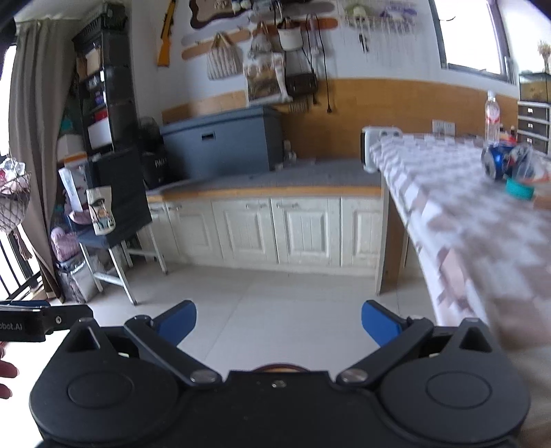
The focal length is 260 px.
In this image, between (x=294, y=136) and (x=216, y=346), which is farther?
(x=294, y=136)

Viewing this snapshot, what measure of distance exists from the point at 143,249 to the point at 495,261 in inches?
77.63

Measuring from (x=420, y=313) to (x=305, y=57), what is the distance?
1631 millimetres

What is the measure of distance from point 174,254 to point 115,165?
2.516 ft

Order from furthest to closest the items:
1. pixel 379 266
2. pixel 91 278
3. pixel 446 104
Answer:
1. pixel 91 278
2. pixel 446 104
3. pixel 379 266

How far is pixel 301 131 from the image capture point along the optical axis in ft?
5.287

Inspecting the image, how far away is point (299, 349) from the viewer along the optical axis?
96.5 centimetres

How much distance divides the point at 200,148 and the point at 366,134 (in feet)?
3.183

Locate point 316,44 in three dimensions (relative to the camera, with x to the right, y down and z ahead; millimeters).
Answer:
(228, -1254, 1291)

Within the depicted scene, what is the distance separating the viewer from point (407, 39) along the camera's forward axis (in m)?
1.124

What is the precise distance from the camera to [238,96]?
1603mm

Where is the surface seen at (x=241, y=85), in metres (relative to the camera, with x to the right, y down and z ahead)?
(-0.278, -1.080, 1.560)

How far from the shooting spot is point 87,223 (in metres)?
1.306

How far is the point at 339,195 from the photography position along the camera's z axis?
1.148 meters

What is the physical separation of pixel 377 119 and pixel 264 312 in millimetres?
1343

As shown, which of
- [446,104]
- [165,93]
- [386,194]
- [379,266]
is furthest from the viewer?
[165,93]

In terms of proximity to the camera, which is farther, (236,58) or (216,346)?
(236,58)

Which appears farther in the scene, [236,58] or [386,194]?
[236,58]

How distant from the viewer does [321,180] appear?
1.194m

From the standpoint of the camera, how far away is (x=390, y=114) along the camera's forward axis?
55.18 inches

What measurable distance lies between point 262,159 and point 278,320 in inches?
34.06

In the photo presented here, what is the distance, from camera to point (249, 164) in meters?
1.430

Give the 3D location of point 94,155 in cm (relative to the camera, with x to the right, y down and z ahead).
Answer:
(-141.1, -63.8, 148.6)
